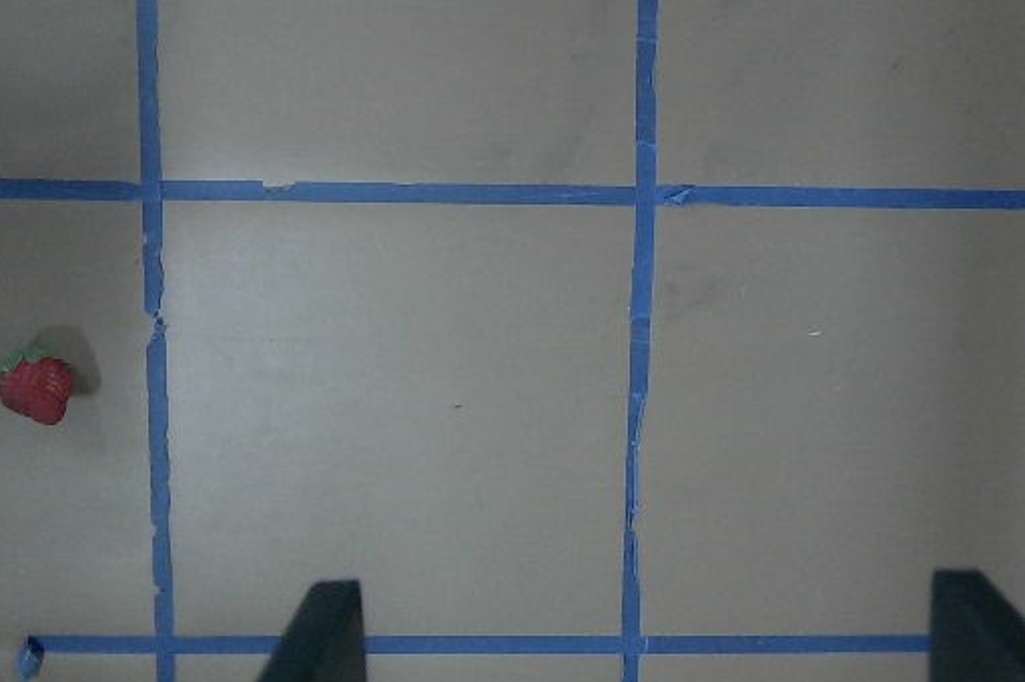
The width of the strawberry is 3.2 centimetres.
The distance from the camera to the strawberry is 43.6 centimetres.
